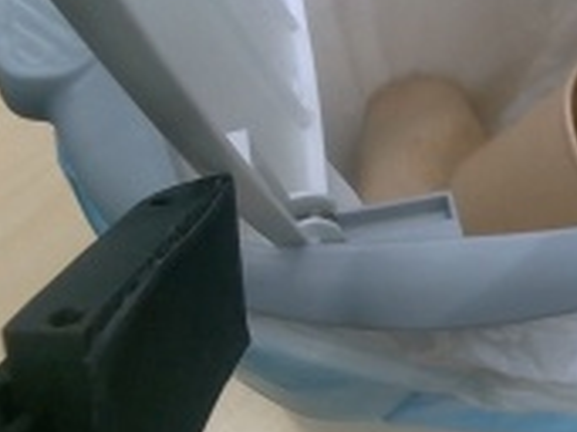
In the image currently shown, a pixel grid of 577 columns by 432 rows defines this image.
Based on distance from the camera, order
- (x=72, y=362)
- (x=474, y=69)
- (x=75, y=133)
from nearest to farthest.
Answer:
(x=72, y=362), (x=75, y=133), (x=474, y=69)

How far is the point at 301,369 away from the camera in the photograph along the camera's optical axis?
17.1 cm

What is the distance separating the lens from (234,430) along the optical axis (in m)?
0.37

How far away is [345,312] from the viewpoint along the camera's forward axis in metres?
0.15

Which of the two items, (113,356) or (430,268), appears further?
(430,268)

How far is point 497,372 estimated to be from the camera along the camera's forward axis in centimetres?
16.1

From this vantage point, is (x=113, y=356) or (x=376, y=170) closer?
(x=113, y=356)

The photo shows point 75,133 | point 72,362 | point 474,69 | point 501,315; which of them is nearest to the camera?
point 72,362

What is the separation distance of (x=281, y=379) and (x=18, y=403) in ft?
0.38

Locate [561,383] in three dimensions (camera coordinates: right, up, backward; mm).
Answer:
(62, -39, -162)

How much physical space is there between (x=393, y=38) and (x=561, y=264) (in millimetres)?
217

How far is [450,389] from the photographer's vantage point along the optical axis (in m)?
0.17

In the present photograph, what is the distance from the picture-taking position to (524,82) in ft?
1.11

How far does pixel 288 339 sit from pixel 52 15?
98mm

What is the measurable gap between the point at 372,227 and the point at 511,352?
41 millimetres

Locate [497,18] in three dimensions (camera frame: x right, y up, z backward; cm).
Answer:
(9.4, 8.9, -31.5)

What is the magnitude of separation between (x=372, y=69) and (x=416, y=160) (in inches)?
1.93

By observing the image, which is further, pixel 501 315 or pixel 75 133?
pixel 75 133

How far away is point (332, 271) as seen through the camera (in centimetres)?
14.9

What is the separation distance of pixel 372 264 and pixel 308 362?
0.112 feet

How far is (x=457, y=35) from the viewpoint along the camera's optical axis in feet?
1.08

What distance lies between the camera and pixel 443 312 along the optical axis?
141mm

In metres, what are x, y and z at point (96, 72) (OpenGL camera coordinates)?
(-0.044, 0.034, -0.182)
